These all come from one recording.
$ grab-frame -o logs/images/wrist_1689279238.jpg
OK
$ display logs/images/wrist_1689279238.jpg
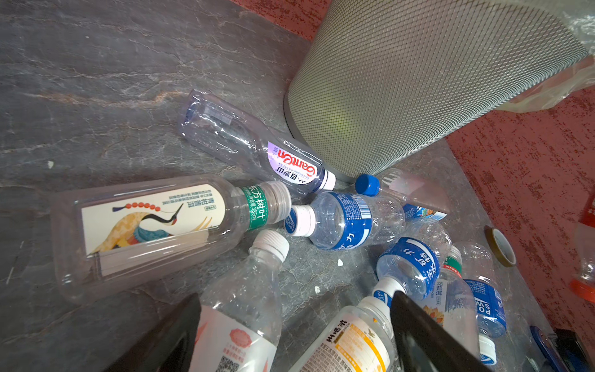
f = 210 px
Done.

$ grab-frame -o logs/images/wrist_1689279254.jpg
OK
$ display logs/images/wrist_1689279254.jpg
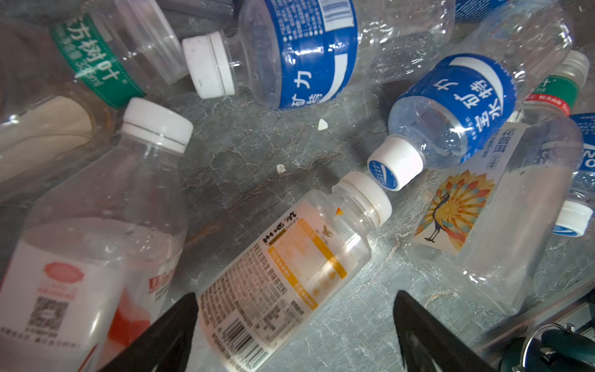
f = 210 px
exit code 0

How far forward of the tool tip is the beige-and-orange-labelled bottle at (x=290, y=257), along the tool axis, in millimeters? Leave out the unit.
24
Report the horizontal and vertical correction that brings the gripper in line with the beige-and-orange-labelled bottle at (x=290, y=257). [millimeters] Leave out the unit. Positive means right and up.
[-2, 3]
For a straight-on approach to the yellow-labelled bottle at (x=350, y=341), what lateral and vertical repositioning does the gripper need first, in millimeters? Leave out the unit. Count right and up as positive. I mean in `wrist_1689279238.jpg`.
[48, -100]
